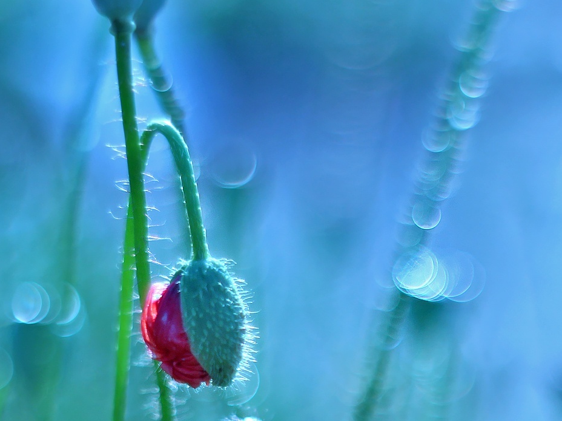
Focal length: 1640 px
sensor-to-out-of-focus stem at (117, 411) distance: 0.21 m
